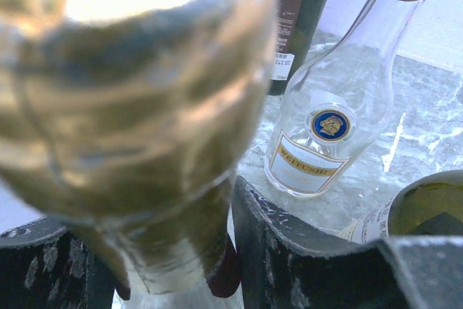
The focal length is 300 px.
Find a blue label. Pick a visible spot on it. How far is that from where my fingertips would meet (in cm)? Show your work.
Where the fingertips would meet: at (181, 180), depth ≈ 14.9 cm
Blue label: at (331, 123), depth ≈ 23.1 cm
Ahead = object depth − fingertip depth = 23.1 − 14.9 = 8.2 cm
Right of the fingertips ≈ 11.3 cm
Down from the fingertips ≈ -3.5 cm
Distance = √(ahead² + right² + down²) = √(8.2² + 11.3² + (-3.5)²) = 14.4 cm
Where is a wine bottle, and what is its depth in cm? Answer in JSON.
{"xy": [438, 207], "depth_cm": 13.5}
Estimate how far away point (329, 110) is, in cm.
22.7
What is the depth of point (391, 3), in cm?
17.3
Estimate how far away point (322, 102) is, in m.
0.229
